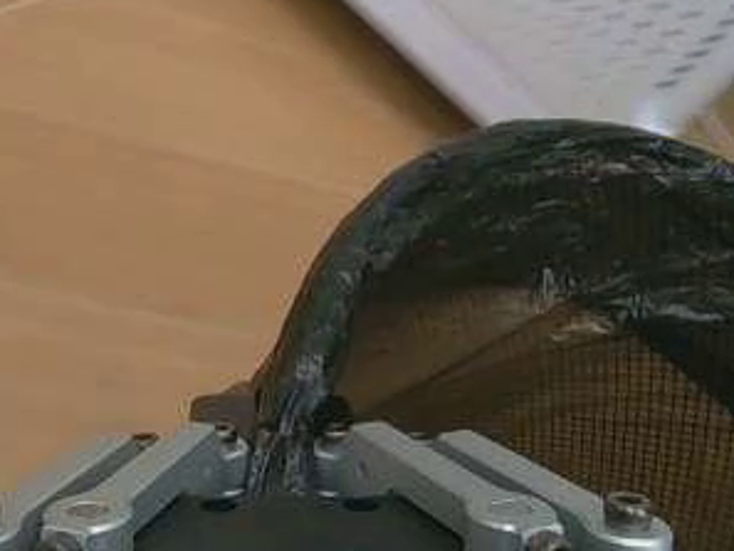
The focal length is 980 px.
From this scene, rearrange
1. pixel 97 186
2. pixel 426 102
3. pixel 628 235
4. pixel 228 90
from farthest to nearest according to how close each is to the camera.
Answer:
pixel 426 102 → pixel 228 90 → pixel 97 186 → pixel 628 235

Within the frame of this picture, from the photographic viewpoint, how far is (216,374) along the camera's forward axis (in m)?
0.575

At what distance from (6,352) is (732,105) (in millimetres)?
839

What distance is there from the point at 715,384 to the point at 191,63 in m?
0.519

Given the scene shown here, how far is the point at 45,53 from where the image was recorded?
0.650 metres

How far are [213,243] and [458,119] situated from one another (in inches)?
11.40

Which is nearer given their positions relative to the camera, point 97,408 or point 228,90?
point 97,408

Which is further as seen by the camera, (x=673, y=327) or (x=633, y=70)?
(x=633, y=70)

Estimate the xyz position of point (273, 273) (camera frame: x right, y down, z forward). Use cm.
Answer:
(-6.3, -0.2, 64.0)

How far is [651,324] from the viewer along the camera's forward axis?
0.947 ft

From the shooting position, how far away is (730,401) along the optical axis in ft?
0.955

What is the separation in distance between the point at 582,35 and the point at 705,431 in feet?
1.422

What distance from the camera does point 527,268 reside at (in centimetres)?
27.9

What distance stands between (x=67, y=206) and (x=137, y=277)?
0.211 ft

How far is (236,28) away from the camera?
764 mm

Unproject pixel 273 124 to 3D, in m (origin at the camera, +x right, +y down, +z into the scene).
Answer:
(-0.071, -0.113, 0.720)

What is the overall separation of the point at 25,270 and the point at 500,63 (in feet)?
1.218

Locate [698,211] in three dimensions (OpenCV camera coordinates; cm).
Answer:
(8.6, -1.8, 27.2)

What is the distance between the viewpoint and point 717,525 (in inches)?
11.74

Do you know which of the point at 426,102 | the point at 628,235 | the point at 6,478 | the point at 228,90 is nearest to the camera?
the point at 628,235

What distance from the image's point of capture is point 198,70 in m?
0.716

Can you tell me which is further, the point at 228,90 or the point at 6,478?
the point at 228,90

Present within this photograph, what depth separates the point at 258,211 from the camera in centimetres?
66.5
